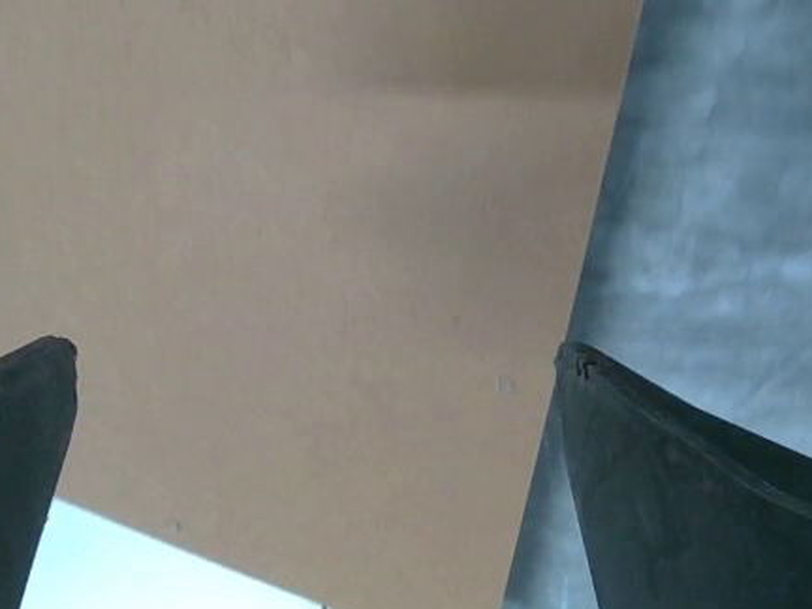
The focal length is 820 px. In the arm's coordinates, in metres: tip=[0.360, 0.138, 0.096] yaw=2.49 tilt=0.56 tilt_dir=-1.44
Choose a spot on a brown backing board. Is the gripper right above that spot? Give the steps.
Brown backing board: pixel (141, 78)
Where the gripper would land: (429, 213)
Gap right in the image: about -0.081 m
Gap up in the image: about 0.026 m
Image right, in the arm's axes = (cos(yaw), sin(yaw)) = (cos(2.49), sin(2.49)) = (-0.795, 0.606)
Image up, in the arm's axes = (-sin(yaw), cos(yaw)) = (-0.606, -0.795)
Move = gap right * image right + gap up * image up = -0.081 * (-0.795, 0.606) + 0.026 * (-0.606, -0.795) = (0.049, -0.070) m
Target = tip + move = (0.360, 0.138) + (0.049, -0.070) = (0.409, 0.068) m
Distance to move = sqrt(0.049^2 + (-0.070)^2) = 0.085 m
Lined up (within 0.02 m)? 0.085 >= 0.02, so no
